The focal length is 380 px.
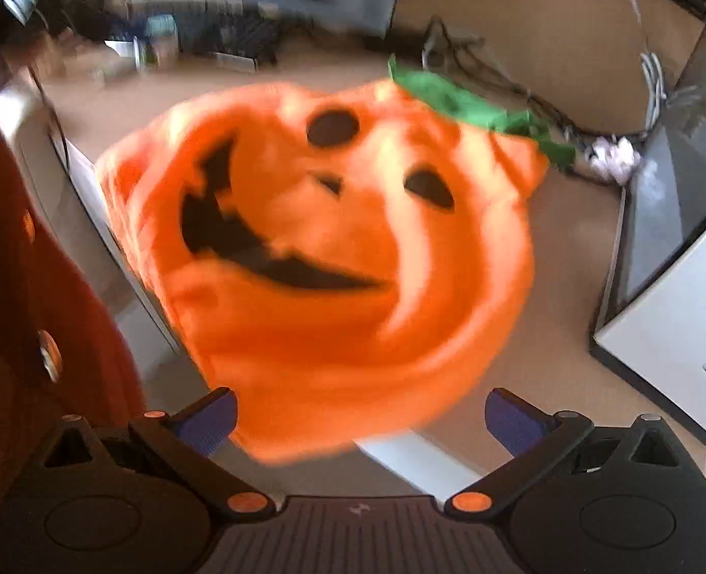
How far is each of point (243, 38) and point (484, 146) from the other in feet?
1.438

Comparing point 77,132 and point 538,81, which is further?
point 538,81

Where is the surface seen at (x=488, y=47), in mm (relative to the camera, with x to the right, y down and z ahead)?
(216, -391, 507)

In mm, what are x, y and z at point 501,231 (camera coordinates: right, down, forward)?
(116, -44, 281)

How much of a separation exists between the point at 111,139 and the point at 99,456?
49.2 centimetres

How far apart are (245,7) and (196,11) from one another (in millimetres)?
123

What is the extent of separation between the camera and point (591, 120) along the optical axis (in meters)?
0.479

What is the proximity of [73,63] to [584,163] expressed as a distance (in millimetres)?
1026

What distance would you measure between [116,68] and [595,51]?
82.2 cm

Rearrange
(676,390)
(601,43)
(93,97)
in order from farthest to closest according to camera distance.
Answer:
(93,97) > (601,43) > (676,390)

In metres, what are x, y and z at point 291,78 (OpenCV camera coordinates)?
(-0.091, -0.308, 0.503)

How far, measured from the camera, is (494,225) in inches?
11.24

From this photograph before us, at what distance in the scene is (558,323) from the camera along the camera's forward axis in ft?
0.984

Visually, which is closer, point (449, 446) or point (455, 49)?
point (449, 446)

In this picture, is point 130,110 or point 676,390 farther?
point 130,110

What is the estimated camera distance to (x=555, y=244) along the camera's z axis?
1.176 ft

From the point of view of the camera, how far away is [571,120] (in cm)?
49.5

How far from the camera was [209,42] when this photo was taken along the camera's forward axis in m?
0.506

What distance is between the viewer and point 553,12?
403 millimetres

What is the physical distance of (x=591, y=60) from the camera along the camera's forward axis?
1.366 feet

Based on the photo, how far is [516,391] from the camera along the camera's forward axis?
258 mm

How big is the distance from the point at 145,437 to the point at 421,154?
0.990 ft

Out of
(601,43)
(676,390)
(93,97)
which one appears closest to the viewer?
(676,390)
